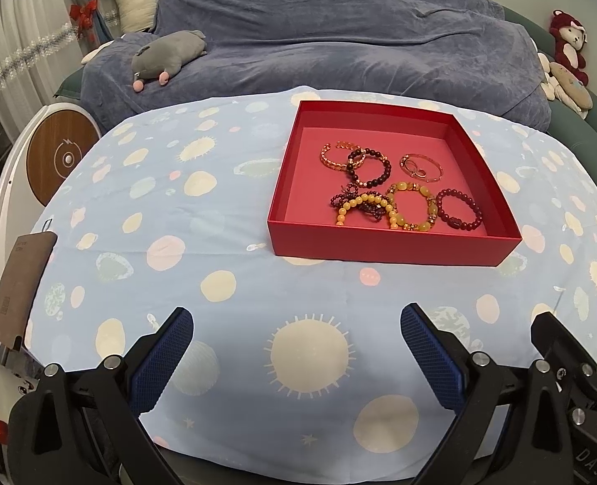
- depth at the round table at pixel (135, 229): 27.7cm
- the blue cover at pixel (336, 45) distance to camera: 85.5cm
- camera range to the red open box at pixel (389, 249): 21.0cm
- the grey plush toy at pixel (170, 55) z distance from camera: 76.0cm
